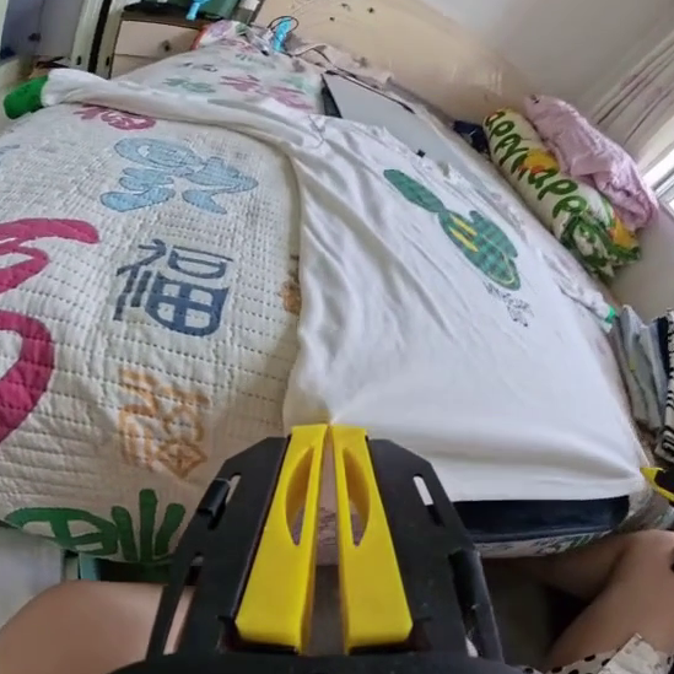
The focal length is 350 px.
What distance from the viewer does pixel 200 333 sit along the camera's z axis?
242mm

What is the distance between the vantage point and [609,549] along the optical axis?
502mm

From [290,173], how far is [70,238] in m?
0.332

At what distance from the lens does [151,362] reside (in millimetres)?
216

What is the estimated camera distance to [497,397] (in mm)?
357

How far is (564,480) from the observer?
1.150 feet

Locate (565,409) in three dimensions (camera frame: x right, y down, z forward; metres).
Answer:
(0.332, 0.088, 0.430)

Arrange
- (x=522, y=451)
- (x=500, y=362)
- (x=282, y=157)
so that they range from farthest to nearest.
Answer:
1. (x=282, y=157)
2. (x=500, y=362)
3. (x=522, y=451)

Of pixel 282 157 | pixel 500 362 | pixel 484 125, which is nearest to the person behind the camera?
pixel 500 362

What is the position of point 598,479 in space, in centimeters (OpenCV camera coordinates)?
(39.8, 18.8, 39.9)

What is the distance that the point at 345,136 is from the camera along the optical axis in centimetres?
68.9

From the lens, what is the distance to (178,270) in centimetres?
27.3

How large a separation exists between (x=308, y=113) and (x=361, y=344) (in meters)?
0.752

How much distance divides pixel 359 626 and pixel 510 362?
0.427 m

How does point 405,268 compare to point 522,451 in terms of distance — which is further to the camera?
point 405,268

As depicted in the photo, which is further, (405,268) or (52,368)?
(405,268)

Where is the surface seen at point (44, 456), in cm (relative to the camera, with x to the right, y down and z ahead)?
(-20.9, 7.1, 18.1)

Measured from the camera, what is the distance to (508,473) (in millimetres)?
307

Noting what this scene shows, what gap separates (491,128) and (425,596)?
266.5cm

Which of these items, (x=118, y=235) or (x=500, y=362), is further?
(x=500, y=362)

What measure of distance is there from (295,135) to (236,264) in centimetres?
37.7

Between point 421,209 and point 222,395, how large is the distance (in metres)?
0.496

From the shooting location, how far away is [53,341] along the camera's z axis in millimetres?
187
